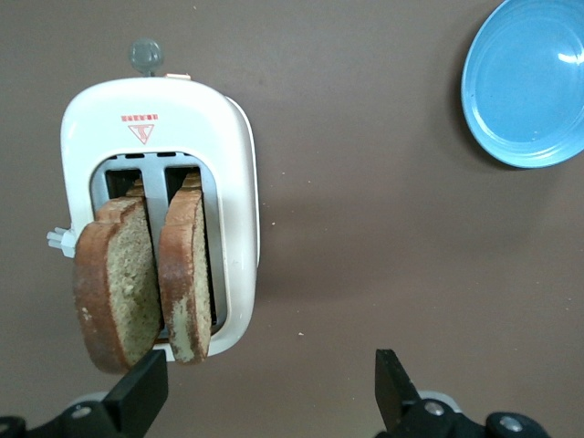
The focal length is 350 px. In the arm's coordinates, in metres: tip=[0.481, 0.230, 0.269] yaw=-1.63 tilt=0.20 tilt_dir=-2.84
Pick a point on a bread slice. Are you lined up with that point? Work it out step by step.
Bread slice: at (183, 278)
Where the gripper would land: (269, 211)
Error right in the image ≈ -0.047 m
Error up in the image ≈ 0.023 m (measured parallel to the ground, though from here the point appears below the landing spot)
Image right, in the arm's axes = (cos(yaw), sin(yaw)) = (cos(-1.63), sin(-1.63)) = (-0.059, -0.998)
Image up, in the arm's axes = (-sin(yaw), cos(yaw)) = (0.998, -0.059)
Move = error right × image right + error up × image up = -0.047 × (-0.059, -0.998) + 0.023 × (0.998, -0.059) = (0.026, 0.046) m
Goal = tip + move = (0.481, 0.230) + (0.026, 0.046) = (0.507, 0.276) m
Length of the move = √(0.026² + 0.046²) = 0.053 m
Lined up (within 0.02 m)? 0.053 ≥ 0.02, so no
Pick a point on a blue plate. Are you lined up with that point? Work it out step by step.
Blue plate: at (524, 67)
Where the gripper would land: (269, 211)
Error right in the image ≈ 0.303 m
Error up in the image ≈ 0.160 m
Image right, in the arm's axes = (cos(yaw), sin(yaw)) = (cos(-1.63), sin(-1.63)) = (-0.059, -0.998)
Image up, in the arm's axes = (-sin(yaw), cos(yaw)) = (0.998, -0.059)
Move = error right × image right + error up × image up = 0.303 × (-0.059, -0.998) + 0.160 × (0.998, -0.059) = (0.142, -0.312) m
Goal = tip + move = (0.481, 0.230) + (0.142, -0.312) = (0.623, -0.082) m
Length of the move = √(0.142² + (-0.312)²) = 0.343 m
Lined up (within 0.02 m)? 0.343 ≥ 0.02, so no
